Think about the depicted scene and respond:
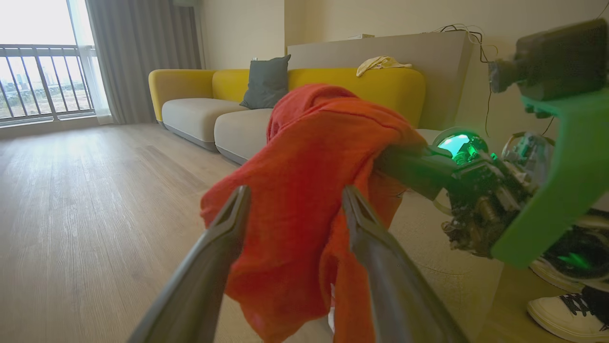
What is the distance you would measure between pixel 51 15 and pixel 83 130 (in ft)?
4.230

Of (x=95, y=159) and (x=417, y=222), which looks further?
(x=95, y=159)

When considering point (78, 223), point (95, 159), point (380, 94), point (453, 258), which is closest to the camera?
point (453, 258)

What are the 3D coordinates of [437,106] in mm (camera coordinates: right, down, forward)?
(832, -360, 1423)

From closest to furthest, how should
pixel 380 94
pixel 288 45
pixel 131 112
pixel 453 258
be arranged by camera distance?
pixel 453 258 < pixel 380 94 < pixel 288 45 < pixel 131 112

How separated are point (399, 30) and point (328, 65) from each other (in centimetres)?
58.8

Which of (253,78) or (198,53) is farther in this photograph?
(198,53)

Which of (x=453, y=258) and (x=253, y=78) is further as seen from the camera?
(x=253, y=78)

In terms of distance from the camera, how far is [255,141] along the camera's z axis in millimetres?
1367

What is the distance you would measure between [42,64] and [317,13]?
120.74 inches

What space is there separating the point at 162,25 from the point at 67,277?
334.0 centimetres

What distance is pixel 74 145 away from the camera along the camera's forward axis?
2.110 meters

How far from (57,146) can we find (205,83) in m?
1.504

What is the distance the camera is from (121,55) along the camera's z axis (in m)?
2.779

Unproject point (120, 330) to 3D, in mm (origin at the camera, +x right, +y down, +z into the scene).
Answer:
(-476, 431, 583)

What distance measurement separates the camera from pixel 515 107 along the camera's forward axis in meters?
1.331

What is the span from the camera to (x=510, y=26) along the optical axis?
1296mm

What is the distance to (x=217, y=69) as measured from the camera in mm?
3198

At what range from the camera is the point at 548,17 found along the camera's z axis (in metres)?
1.173

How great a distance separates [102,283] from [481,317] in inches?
39.79

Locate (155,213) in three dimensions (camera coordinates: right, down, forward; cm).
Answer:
(-69.7, 22.8, 109.5)

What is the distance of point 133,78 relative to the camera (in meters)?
2.920

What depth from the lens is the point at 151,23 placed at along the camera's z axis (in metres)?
2.901
